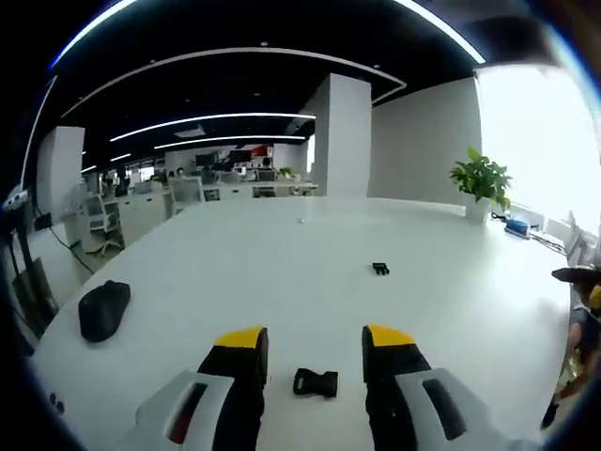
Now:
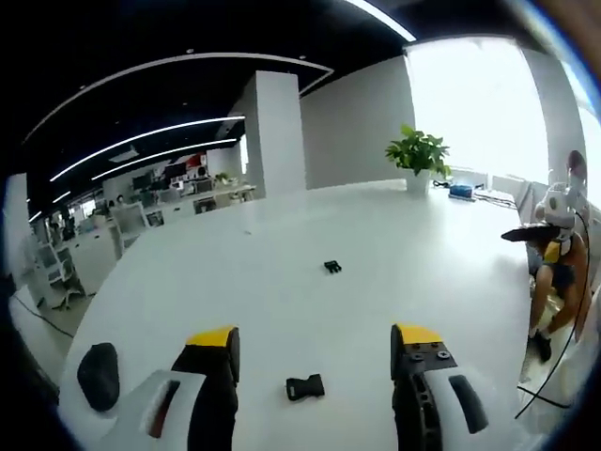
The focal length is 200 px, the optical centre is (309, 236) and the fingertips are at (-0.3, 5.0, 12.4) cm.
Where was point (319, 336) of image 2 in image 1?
[349, 335]
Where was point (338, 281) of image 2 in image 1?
[381, 285]
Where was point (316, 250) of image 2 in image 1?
[366, 253]
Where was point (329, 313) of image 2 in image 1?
[364, 314]
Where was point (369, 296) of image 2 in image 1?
[410, 308]
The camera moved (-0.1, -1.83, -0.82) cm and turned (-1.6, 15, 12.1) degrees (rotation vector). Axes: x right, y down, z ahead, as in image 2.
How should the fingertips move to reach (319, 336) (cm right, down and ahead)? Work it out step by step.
Same point in image 1: (349, 335)
Lens distortion: too large to triangulate
Depth by eye: about 18.1 cm
Right of the camera: about 1.0 cm
Down from the camera: about 10.0 cm
From the fingertips = (right, down, depth) - fingertips = (1.0, 10.0, 18.1) - (-0.3, 5.0, 12.4) = (1.3, 5.0, 5.7) cm
Is that point where the fingertips would close? no
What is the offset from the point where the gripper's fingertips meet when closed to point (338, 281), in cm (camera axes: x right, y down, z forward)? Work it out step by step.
Same point in image 1: (381, 285)
Lens distortion: too large to triangulate
Depth by eye: about 27.1 cm
Right of the camera: about 4.1 cm
Down from the camera: about 6.3 cm
From the fingertips = (right, down, depth) - fingertips = (4.1, 6.3, 27.1) - (-0.3, 5.0, 12.4) = (4.4, 1.3, 14.7) cm
Is that point where the fingertips would close? no
